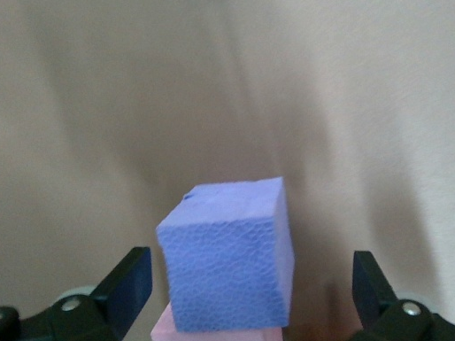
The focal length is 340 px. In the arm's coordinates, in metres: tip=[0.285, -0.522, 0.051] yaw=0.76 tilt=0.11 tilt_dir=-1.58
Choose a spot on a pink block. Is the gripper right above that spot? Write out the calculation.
Pink block: pixel (164, 334)
Going straight down, the gripper lands at: (253, 268)
Gap right in the image ≈ -0.047 m
Gap up in the image ≈ -0.039 m
Image right, in the arm's axes = (cos(yaw), sin(yaw)) = (cos(0.76), sin(0.76)) = (0.725, 0.689)
Image up, in the arm's axes = (-sin(yaw), cos(yaw)) = (-0.689, 0.725)
Move = gap right * image right + gap up * image up = -0.047 * (0.725, 0.689) + (-0.039) * (-0.689, 0.725) = (-0.007, -0.061) m
New position = tip + move = (0.285, -0.522) + (-0.007, -0.061) = (0.278, -0.583) m
Length of the move = sqrt((-0.007)^2 + (-0.061)^2) = 0.061 m
Lined up (within 0.02 m)? 0.061 >= 0.02, so no
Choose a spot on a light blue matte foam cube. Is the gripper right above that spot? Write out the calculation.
Light blue matte foam cube: pixel (225, 240)
Going straight down, the gripper lands at: (253, 268)
Gap right in the image ≈ -0.012 m
Gap up in the image ≈ 0.015 m
Image right, in the arm's axes = (cos(yaw), sin(yaw)) = (cos(0.76), sin(0.76)) = (0.725, 0.689)
Image up, in the arm's axes = (-sin(yaw), cos(yaw)) = (-0.689, 0.725)
Move = gap right * image right + gap up * image up = -0.012 * (0.725, 0.689) + 0.015 * (-0.689, 0.725) = (-0.019, 0.003) m
New position = tip + move = (0.285, -0.522) + (-0.019, 0.003) = (0.266, -0.519) m
Length of the move = sqrt((-0.019)^2 + 0.003^2) = 0.019 m
Lined up (within 0.02 m)? 0.019 < 0.02, so yes
